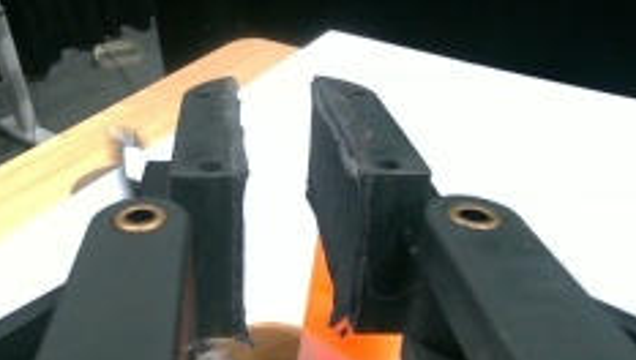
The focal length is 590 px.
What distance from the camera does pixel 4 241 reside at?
0.969ft

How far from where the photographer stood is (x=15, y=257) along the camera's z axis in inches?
11.24

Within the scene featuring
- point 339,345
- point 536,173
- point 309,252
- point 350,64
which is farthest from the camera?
point 350,64

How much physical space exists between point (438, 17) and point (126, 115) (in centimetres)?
52.4

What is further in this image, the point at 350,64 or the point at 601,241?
the point at 350,64

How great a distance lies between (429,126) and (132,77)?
1.818 m

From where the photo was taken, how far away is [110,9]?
216.9 cm

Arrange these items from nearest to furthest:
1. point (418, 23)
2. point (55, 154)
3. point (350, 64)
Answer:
point (55, 154), point (350, 64), point (418, 23)

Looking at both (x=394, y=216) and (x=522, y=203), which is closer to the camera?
(x=394, y=216)

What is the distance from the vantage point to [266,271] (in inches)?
11.19

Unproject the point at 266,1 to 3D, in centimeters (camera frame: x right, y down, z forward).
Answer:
(-9.6, -32.5, 106.8)

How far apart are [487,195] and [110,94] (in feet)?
5.886

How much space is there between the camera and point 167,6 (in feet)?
4.276

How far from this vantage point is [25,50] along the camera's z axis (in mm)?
1913

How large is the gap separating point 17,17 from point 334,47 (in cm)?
173.5

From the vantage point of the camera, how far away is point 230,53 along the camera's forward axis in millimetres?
537

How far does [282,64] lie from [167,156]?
15.5cm

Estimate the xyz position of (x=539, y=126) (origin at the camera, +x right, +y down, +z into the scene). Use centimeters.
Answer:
(14.0, -3.4, 40.0)

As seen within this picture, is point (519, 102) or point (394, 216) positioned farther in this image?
point (519, 102)

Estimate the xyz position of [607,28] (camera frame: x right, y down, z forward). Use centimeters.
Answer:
(31.4, -16.7, 68.8)

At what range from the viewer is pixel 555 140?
0.386m

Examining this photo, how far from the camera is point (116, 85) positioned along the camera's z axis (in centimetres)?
197.5

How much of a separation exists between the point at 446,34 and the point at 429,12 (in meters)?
0.038
